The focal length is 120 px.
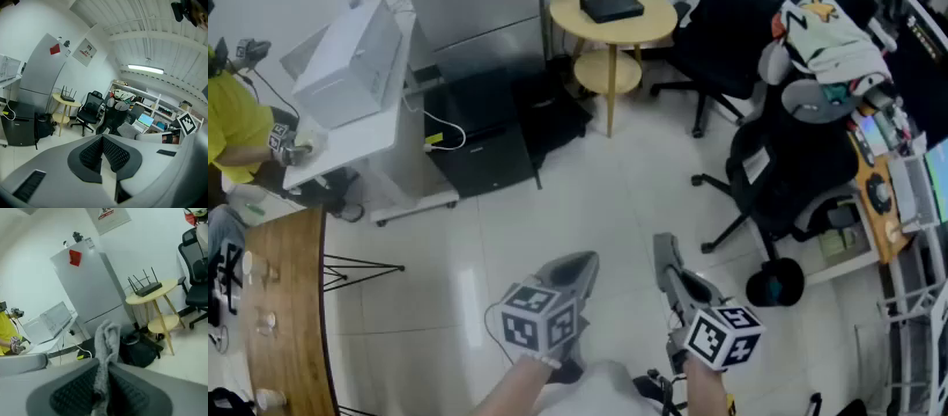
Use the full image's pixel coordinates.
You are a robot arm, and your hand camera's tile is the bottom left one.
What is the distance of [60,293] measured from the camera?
5.999 feet

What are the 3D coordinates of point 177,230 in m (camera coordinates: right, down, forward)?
(1.040, -1.122, 1.253)

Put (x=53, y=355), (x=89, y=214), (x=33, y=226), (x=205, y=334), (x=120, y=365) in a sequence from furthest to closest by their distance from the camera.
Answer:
(x=53, y=355)
(x=33, y=226)
(x=89, y=214)
(x=205, y=334)
(x=120, y=365)

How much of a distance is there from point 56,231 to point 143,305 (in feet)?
5.671

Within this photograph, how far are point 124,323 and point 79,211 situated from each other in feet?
5.564

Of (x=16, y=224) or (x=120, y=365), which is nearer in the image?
(x=120, y=365)

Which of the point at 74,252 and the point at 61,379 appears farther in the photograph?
the point at 74,252

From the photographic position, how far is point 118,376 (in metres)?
0.088

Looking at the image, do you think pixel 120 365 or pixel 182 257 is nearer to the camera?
pixel 120 365

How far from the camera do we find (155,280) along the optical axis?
59.67 inches

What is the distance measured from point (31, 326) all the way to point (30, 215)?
1974 mm

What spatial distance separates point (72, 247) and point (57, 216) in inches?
35.35

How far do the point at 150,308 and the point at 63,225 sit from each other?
70.24 inches

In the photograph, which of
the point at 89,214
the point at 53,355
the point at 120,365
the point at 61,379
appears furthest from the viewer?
the point at 53,355

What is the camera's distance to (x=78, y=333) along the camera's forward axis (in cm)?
215.4

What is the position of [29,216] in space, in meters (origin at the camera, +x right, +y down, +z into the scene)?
(-1.349, -1.648, 1.476)

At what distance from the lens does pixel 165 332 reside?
117.3 centimetres

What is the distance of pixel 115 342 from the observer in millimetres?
118

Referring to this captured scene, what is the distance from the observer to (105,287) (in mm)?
1288

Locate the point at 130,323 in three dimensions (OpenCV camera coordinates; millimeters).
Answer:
(324, 147, 1430)

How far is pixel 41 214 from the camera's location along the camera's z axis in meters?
1.443

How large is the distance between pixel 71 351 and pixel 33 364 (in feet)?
7.892

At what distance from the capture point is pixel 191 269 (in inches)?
49.26
